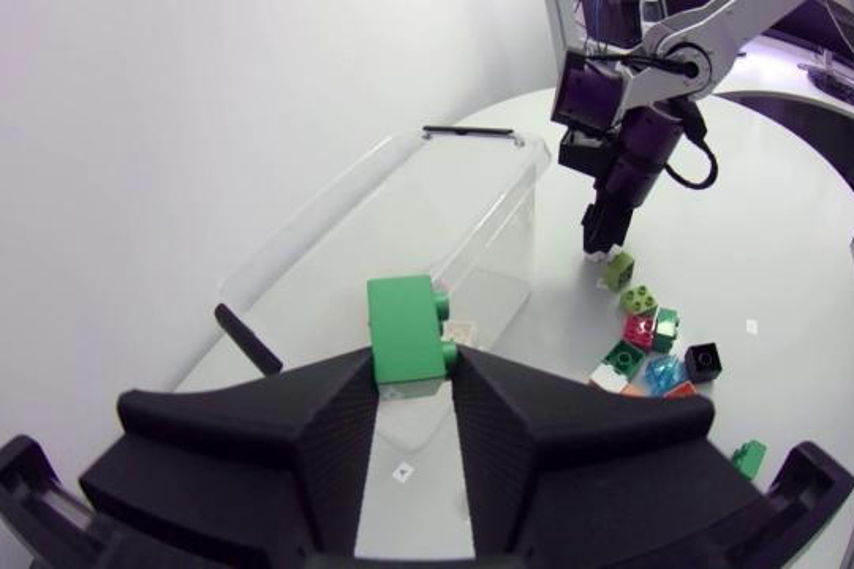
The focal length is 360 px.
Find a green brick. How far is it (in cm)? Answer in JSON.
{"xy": [405, 323], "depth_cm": 10.3}
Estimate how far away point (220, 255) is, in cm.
49.4
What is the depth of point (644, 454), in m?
0.037
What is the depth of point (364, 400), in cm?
8.3
